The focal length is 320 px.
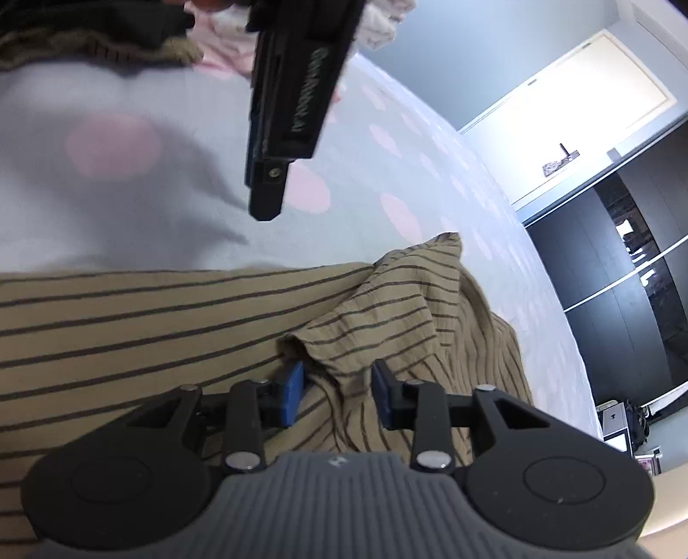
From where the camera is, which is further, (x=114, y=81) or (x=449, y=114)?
(x=449, y=114)

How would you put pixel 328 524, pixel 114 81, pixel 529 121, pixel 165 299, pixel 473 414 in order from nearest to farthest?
pixel 328 524 < pixel 473 414 < pixel 165 299 < pixel 114 81 < pixel 529 121

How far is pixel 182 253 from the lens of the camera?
154 millimetres

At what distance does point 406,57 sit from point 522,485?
6.895 feet

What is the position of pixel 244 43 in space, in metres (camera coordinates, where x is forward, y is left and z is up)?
(0.272, 0.106, 0.256)

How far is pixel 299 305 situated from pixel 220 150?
127mm

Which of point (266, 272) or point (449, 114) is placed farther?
point (449, 114)

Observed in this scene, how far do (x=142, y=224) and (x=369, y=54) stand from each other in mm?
1888

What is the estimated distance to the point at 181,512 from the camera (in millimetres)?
38

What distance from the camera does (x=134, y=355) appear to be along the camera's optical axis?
11.1 cm

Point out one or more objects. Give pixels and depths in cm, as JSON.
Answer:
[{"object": "dark wardrobe", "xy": [614, 275], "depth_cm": 163.2}]

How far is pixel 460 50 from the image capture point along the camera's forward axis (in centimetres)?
159.7

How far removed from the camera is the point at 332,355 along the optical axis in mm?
147

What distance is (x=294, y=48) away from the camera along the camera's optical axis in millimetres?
77

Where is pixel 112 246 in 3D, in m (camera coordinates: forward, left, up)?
(0.127, 0.111, 0.017)

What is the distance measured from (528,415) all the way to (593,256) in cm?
237.0

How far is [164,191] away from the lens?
0.162 m

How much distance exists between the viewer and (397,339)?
0.579ft
